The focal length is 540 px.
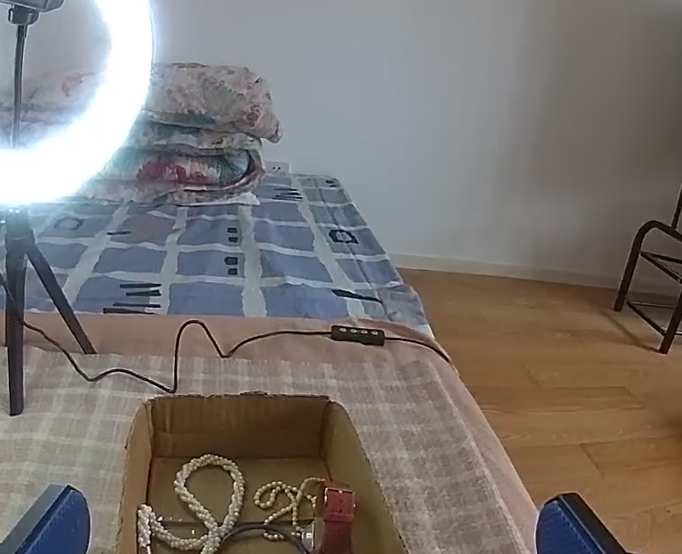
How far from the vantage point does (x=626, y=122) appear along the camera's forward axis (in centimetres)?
182.3

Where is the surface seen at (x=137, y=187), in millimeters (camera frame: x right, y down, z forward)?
(-473, -217, 1199)

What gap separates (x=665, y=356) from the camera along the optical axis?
1561 millimetres

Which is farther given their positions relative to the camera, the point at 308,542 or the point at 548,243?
the point at 548,243

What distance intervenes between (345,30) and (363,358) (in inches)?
50.69

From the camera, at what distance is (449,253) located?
194.2cm

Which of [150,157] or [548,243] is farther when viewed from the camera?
[548,243]

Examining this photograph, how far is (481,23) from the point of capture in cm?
162.9

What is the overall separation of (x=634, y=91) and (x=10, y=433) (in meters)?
2.154

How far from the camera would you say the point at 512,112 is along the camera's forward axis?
1.764 metres

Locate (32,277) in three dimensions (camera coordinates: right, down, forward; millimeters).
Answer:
(-489, -9, 762)

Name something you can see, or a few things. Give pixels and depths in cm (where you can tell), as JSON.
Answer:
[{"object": "mattress", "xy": [173, 248], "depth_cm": 96.6}, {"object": "shallow cardboard box", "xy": [375, 512], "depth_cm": 35.2}, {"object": "lit ring light", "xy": [24, 46]}, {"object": "white bead necklace", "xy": [199, 512]}]

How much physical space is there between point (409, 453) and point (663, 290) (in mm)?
2051

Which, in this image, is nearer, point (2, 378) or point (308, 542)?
point (308, 542)

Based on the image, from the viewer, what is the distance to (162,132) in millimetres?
1158

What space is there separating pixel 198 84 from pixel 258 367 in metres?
0.780

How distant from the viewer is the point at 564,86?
1.744m

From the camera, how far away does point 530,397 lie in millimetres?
1240
